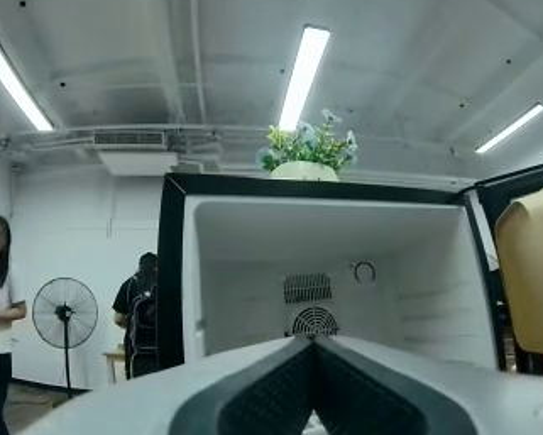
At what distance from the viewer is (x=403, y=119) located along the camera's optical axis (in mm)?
3703

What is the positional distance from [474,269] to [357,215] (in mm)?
196

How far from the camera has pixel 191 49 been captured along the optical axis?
234.3 centimetres

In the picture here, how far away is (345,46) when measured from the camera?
2501mm

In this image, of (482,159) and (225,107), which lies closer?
(225,107)

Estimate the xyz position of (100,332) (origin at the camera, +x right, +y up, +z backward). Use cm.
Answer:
(-218.1, -143.7, -280.6)

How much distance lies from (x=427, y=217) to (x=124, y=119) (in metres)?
3.811

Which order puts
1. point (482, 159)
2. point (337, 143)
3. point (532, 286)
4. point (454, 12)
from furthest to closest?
point (482, 159), point (454, 12), point (337, 143), point (532, 286)

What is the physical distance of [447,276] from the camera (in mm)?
338

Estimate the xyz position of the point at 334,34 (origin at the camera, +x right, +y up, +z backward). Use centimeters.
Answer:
(63.6, 198.8, -235.8)

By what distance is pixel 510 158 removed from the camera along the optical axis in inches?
140.33

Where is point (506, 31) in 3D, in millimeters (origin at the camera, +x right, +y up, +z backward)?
(2848, 2355, -1956)

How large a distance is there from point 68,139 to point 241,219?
391.0 centimetres

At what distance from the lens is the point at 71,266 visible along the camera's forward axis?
297.9cm

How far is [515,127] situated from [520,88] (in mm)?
863

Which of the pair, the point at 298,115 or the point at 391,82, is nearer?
the point at 298,115

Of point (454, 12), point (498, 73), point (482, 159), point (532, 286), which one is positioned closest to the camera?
point (532, 286)

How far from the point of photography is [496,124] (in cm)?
352.0

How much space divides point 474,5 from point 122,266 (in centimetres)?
525.2

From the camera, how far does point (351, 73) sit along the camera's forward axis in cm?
287.5

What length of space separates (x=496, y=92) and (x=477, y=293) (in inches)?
182.41

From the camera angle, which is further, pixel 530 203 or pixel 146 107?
pixel 146 107

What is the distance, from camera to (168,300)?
0.197 metres
